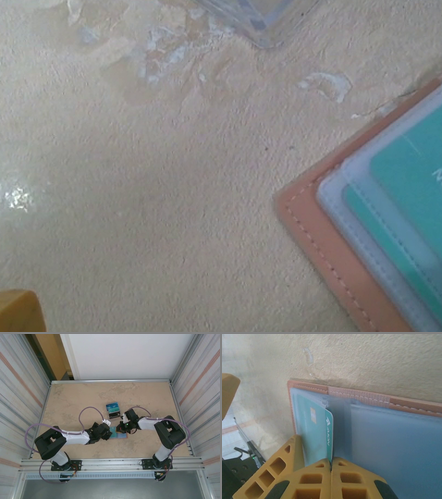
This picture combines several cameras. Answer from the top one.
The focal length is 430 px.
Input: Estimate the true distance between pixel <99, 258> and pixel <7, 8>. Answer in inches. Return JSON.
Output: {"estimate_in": 4}
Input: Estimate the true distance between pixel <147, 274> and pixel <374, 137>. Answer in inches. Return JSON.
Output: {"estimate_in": 3}
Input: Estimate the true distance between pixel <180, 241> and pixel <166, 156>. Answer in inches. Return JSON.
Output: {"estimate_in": 1}
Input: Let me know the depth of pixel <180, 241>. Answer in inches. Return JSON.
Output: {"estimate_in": 5}
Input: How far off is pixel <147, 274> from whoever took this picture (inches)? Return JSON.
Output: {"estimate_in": 5}
